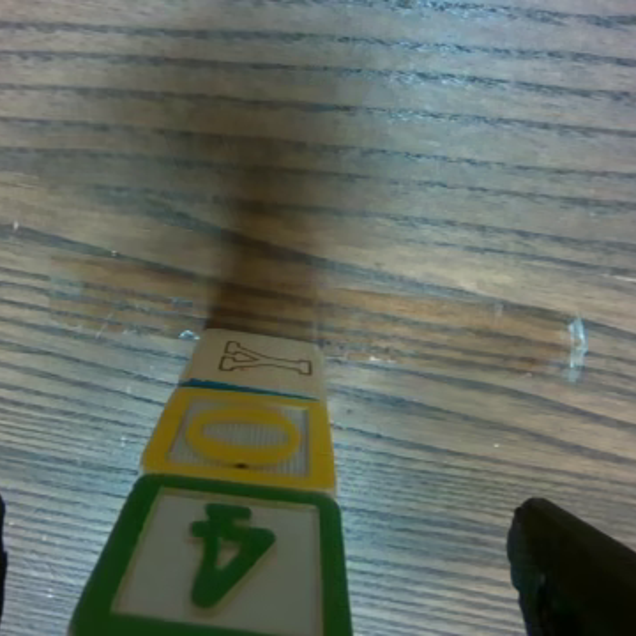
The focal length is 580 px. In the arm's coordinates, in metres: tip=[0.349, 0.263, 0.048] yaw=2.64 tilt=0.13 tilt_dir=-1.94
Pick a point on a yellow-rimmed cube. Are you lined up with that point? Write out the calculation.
Yellow-rimmed cube: at (251, 439)
Where the gripper would land: (276, 389)
Offset right in the image ≈ -0.004 m
Offset up in the image ≈ 0.013 m, after correcting for the viewing angle (in raw pixels, the point is below the landing spot)
Image right, in the arm's axes = (cos(yaw), sin(yaw)) = (cos(2.64), sin(2.64)) = (-0.877, 0.481)
Image up, in the arm's axes = (-sin(yaw), cos(yaw)) = (-0.481, -0.877)
Move = offset right * image right + offset up * image up = -0.004 * (-0.877, 0.481) + 0.013 * (-0.481, -0.877) = (-0.003, -0.013) m
New position = tip + move = (0.349, 0.263) + (-0.003, -0.013) = (0.346, 0.250) m
Length of the move = sqrt((-0.003)^2 + (-0.013)^2) = 0.013 m
Lined up (within 0.02 m)? 0.013 < 0.02, so yes
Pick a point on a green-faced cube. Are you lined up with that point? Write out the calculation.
Green-faced cube: at (219, 564)
Where the gripper would land: (276, 389)
Offset right in the image ≈ -0.005 m
Offset up in the image ≈ 0.012 m, after correcting for the viewing angle (in raw pixels, the point is below the landing spot)
Image right, in the arm's axes = (cos(yaw), sin(yaw)) = (cos(2.64), sin(2.64)) = (-0.877, 0.481)
Image up, in the arm's axes = (-sin(yaw), cos(yaw)) = (-0.481, -0.877)
Move = offset right * image right + offset up * image up = -0.005 * (-0.877, 0.481) + 0.012 * (-0.481, -0.877) = (-0.001, -0.013) m
New position = tip + move = (0.349, 0.263) + (-0.001, -0.013) = (0.348, 0.250) m
Length of the move = sqrt((-0.001)^2 + (-0.013)^2) = 0.013 m
Lined up (within 0.02 m)? 0.013 < 0.02, so yes
